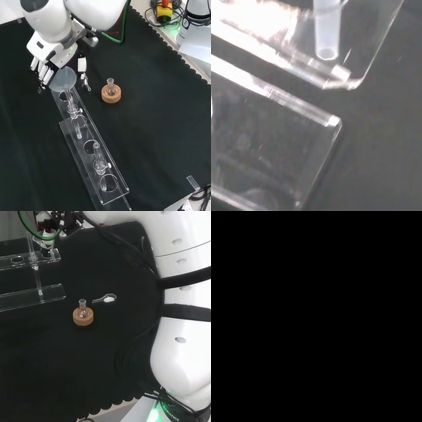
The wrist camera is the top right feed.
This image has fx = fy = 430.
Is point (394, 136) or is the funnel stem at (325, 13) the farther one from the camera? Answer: The farther one is point (394, 136).
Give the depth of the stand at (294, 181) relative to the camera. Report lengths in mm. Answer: That's 330 mm.
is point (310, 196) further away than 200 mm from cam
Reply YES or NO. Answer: YES
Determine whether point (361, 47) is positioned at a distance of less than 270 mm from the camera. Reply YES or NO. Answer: YES
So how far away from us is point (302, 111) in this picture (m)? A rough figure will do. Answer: I'd say 0.36 m.
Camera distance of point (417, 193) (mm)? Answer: 344 mm, roughly.
